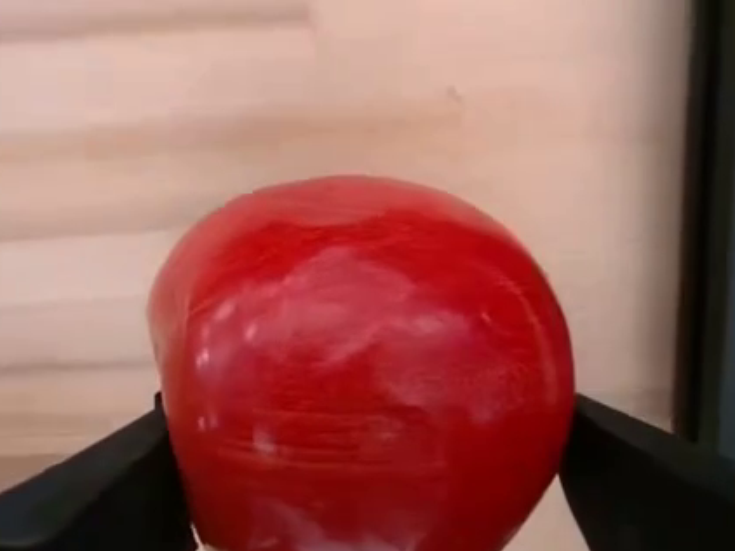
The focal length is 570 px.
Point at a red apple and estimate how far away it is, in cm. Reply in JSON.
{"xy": [361, 332], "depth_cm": 7.5}
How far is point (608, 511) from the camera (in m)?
0.088
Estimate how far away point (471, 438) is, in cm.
7.7
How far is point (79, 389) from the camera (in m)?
0.164
